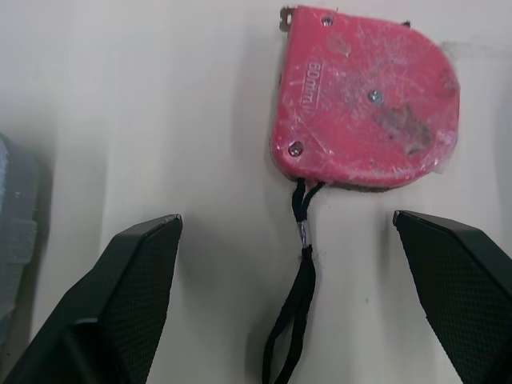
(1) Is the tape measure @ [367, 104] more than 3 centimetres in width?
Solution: yep
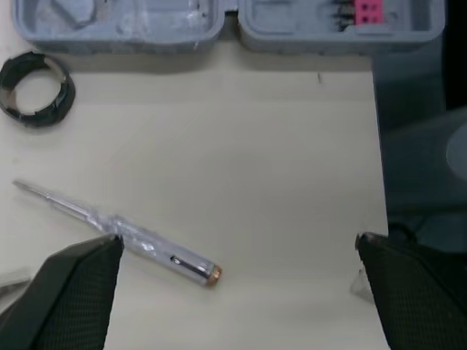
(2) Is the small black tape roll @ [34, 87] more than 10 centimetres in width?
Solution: nope
